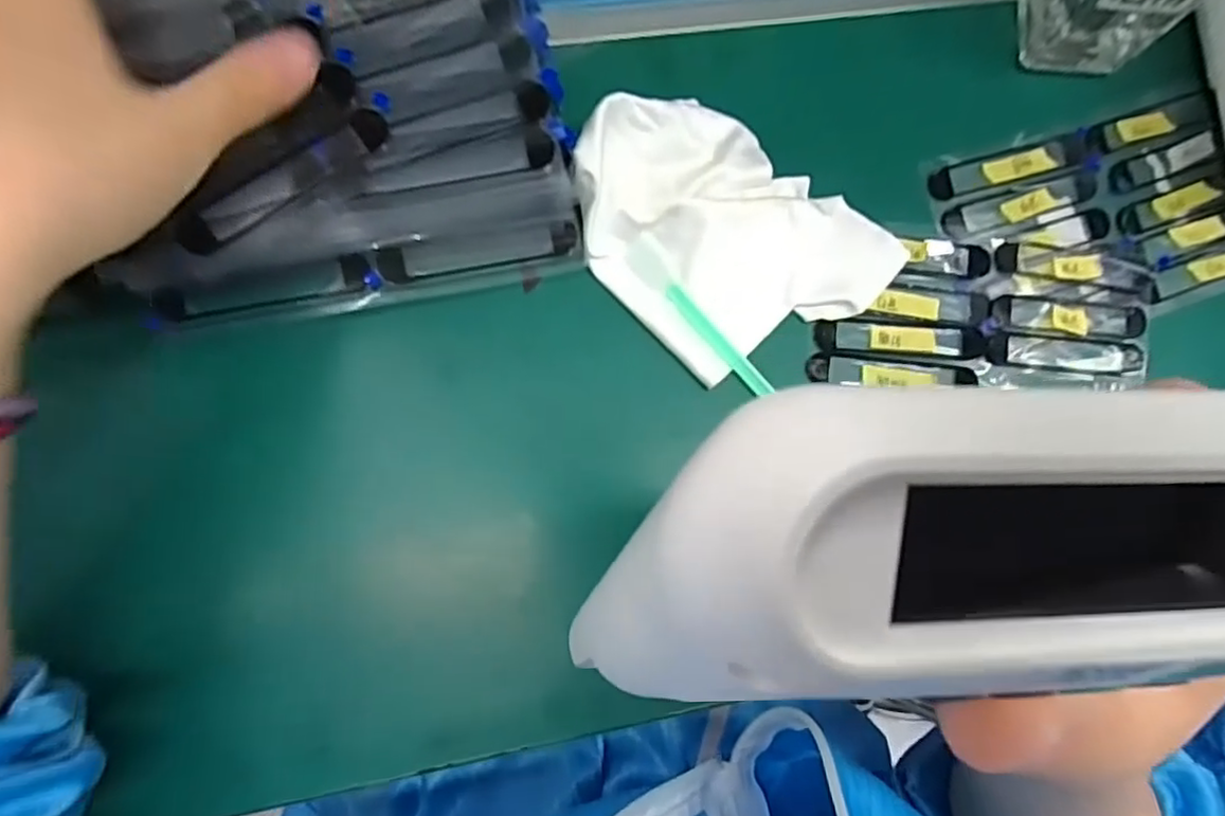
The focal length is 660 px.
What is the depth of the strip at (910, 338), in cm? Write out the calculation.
Endpoints: (813, 335), (987, 344)
Actual span ≈ 8.0 cm
Span in pixels = √((987 − 813)² + (344 − 335)²) = 174 px
Distance from the camera = focal length × actual span / span in pixels = 660 × 8.0 / 174 = 30.3 cm
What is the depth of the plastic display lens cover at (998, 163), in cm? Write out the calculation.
Endpoints: (926, 188), (1087, 147)
Actual span ≈ 7.8 cm
Span in pixels = √((1087 − 926)² + (188 − 147)²) = 166 px
Distance from the camera = focal length × actual span / span in pixels = 660 × 7.8 / 166 = 31.0 cm
